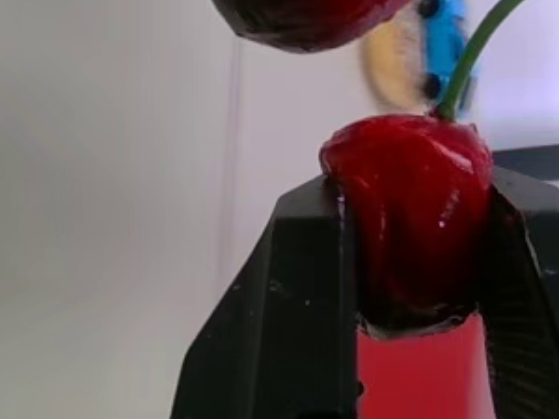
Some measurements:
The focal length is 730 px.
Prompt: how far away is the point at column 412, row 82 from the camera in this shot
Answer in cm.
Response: 47.6 cm

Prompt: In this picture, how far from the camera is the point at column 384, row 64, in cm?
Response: 47.6 cm

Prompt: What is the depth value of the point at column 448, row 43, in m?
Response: 0.479 m

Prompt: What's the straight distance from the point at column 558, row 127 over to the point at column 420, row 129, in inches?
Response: 30.1 in

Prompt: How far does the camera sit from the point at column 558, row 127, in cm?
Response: 78.8 cm

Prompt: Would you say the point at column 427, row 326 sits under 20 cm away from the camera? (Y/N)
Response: Y

